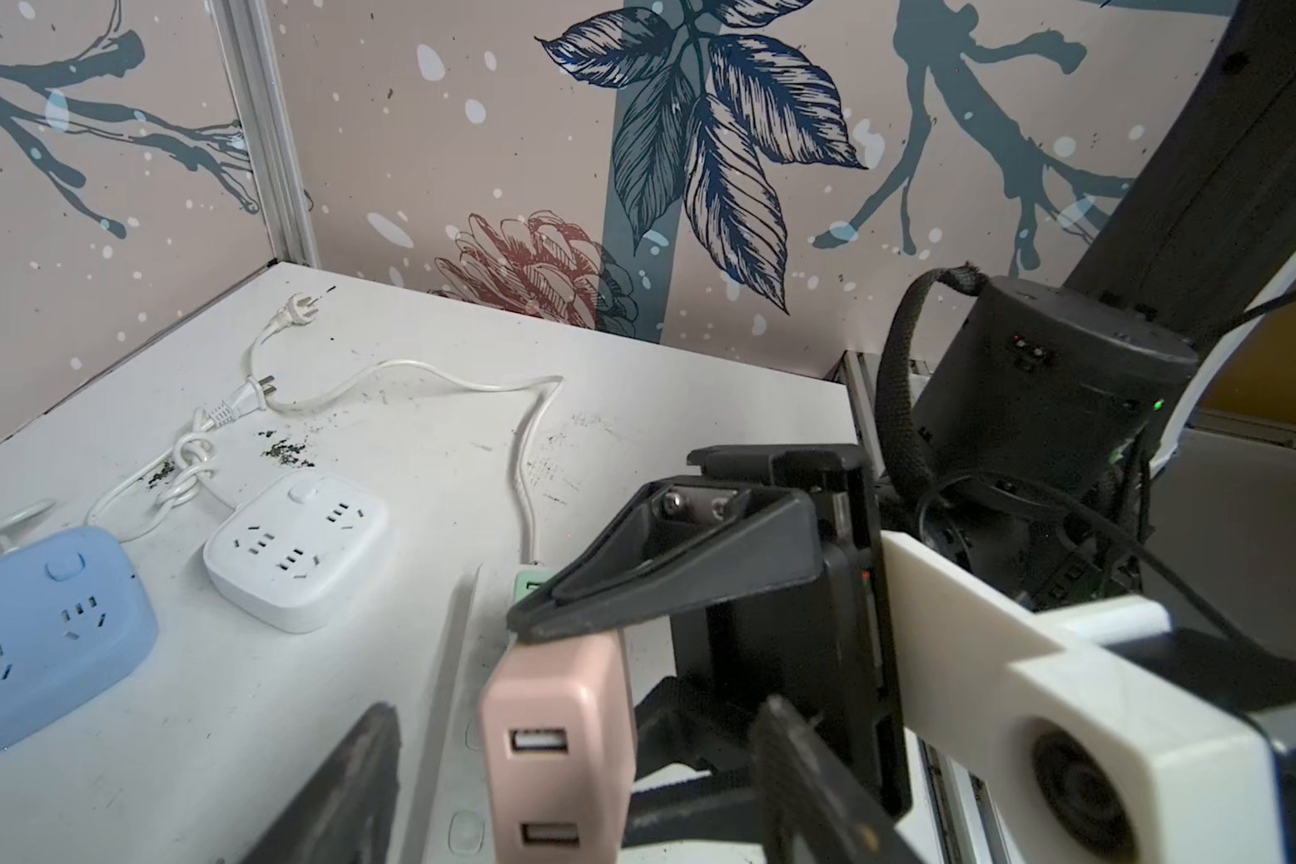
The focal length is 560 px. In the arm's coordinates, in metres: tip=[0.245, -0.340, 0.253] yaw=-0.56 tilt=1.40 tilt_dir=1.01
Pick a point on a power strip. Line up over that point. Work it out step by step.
Power strip: pixel (32, 632)
Going straight down, the gripper lands at: (563, 803)
Offset right in the image: about -0.291 m
Offset up in the image: about 0.138 m
Image right, in the arm's axes = (cos(yaw), sin(yaw)) = (cos(-0.56), sin(-0.56)) = (0.847, -0.531)
Image up, in the arm's axes = (-sin(yaw), cos(yaw)) = (0.531, 0.847)
Move = offset right * image right + offset up * image up = -0.291 * (0.847, -0.531) + 0.138 * (0.531, 0.847) = (-0.173, 0.271) m
New position = tip + move = (0.245, -0.340) + (-0.173, 0.271) = (0.072, -0.069) m
Length of the move = sqrt((-0.173)^2 + 0.271^2) = 0.322 m
Already lined up (within 0.02 m)? 0.322 >= 0.02, so no
